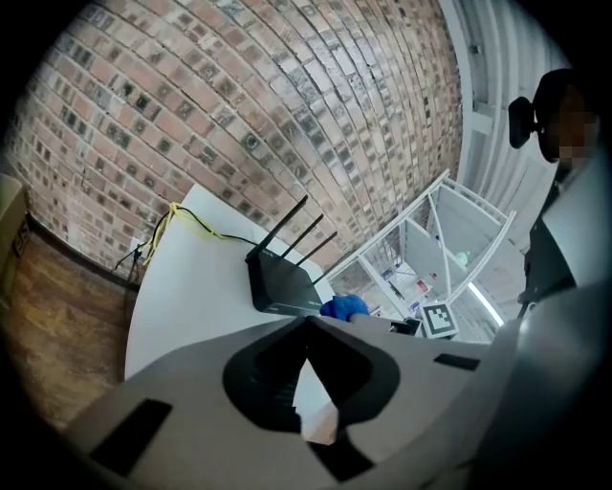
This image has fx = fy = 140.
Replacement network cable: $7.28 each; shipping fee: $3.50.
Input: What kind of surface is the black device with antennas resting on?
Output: A white tabletop
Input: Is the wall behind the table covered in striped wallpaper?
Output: No, the wall is made of brick.
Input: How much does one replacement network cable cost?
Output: One replacement network cable costs $7.28.
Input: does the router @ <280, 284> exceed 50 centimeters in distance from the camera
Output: No.
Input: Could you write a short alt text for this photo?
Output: A fisheye view of a black router with raised antennas on a white table beside a brick wall.
